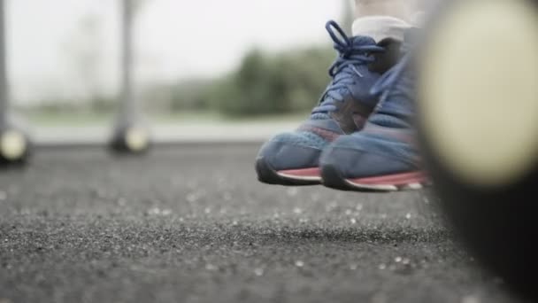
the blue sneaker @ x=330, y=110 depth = 5 ft
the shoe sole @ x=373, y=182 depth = 4 ft
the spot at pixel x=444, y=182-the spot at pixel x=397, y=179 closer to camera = The spot at pixel x=444, y=182
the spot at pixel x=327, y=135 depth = 5 ft
